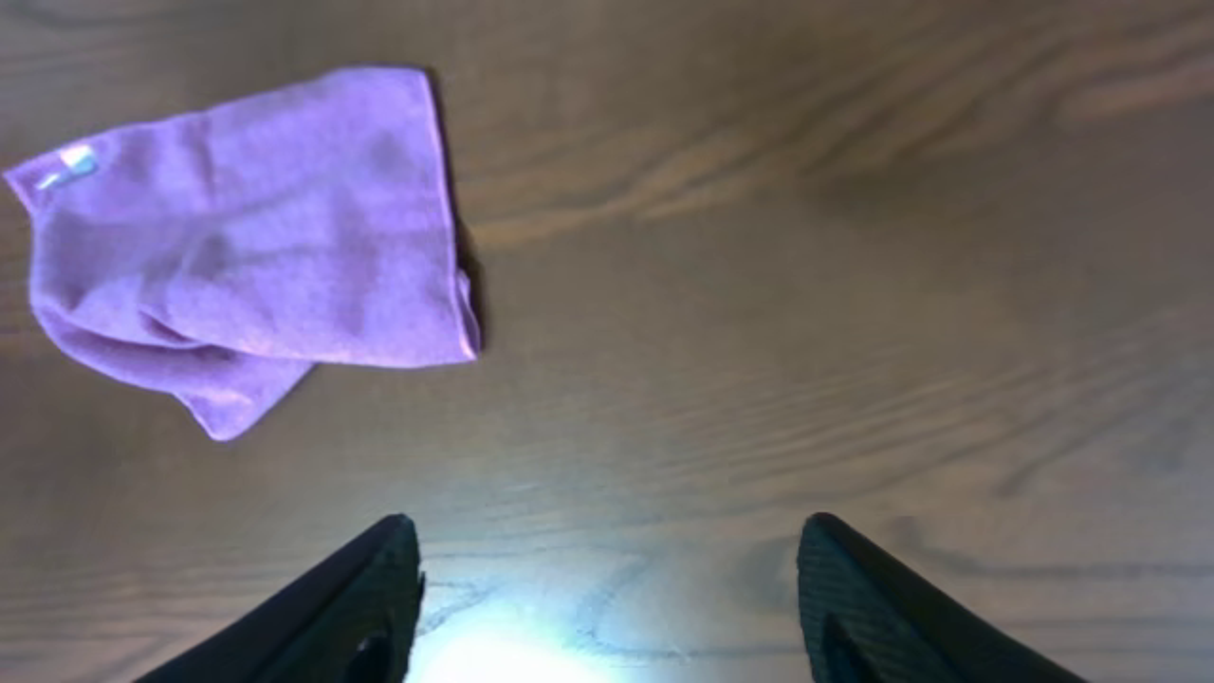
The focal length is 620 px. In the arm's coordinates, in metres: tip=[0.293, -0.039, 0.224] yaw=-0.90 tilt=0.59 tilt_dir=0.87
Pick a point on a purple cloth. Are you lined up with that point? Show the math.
Purple cloth: at (247, 224)
Spot straight below the gripper: (663, 472)
Error right in the picture ≈ -0.232 m
Error up in the picture ≈ 0.136 m
Picture right, in the arm's axes = (cos(yaw), sin(yaw)) = (cos(-0.90), sin(-0.90)) = (0.622, -0.783)
Picture up, in the arm's axes = (-sin(yaw), cos(yaw)) = (0.783, 0.622)
Move = error right × picture right + error up × picture up = -0.232 × (0.622, -0.783) + 0.136 × (0.783, 0.622) = (-0.038, 0.266) m
Goal = tip + move = (0.293, -0.039) + (-0.038, 0.266) = (0.255, 0.227) m
Length of the move = √((-0.038)² + 0.266²) = 0.269 m
Lined up (within 0.02 m)? 0.269 ≥ 0.02, so no
